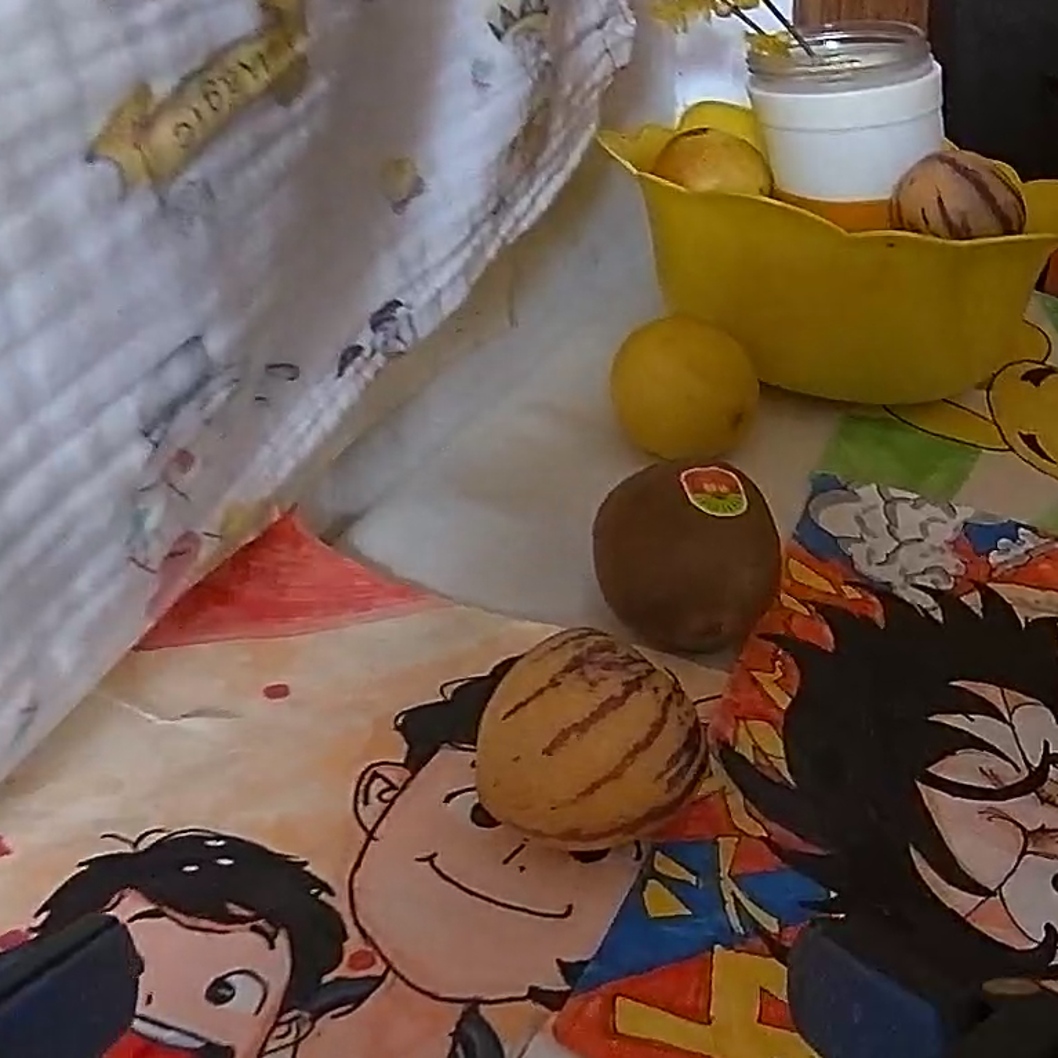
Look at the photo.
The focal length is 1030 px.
is the striped melon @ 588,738 less than 3 cm across
no
If someone dragged the striped melon to the yellow lemon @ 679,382, would that drag bring the object closer to the camera or farther from it?
farther
Hey, how would you shift the yellow lemon @ 679,382 so it ends up where the yellow bowl @ 840,315 is? Use the camera's left/right, up/down and forward/back.
right: 6.7 cm, then up: 3.3 cm, then forward: 0.3 cm
Fingers open to 2.3 cm. Is the brown kiwi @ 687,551 too wide for them?
yes
From what you can see on screen, is the yellow bowl @ 840,315 up or down from the striped melon?
up
The white jar is the destination. Which way should the yellow lemon be pushed: left or right?
right
